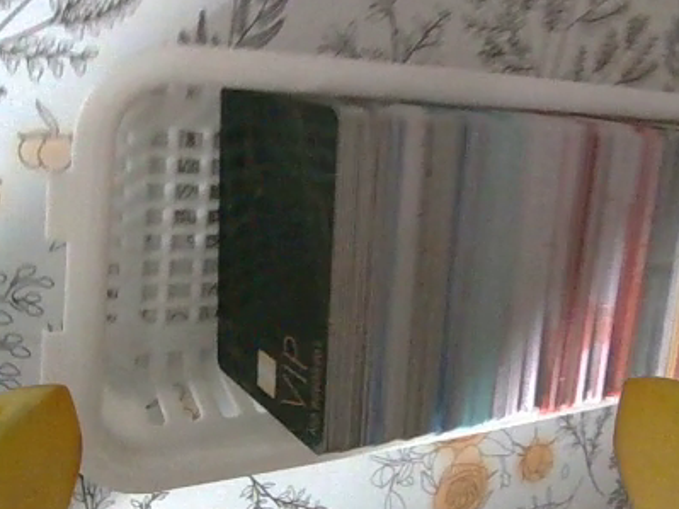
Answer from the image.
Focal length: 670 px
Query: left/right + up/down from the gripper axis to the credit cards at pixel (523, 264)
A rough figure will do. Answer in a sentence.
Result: Shift 2 inches to the right and 1 inch down.
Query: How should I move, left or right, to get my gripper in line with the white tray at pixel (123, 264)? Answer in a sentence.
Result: Pretty sure it's left.
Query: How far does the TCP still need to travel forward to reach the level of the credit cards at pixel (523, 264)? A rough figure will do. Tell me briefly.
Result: 3 inches from the fingertips.
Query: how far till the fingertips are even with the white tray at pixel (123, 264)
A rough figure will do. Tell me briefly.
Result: 3 inches forward.
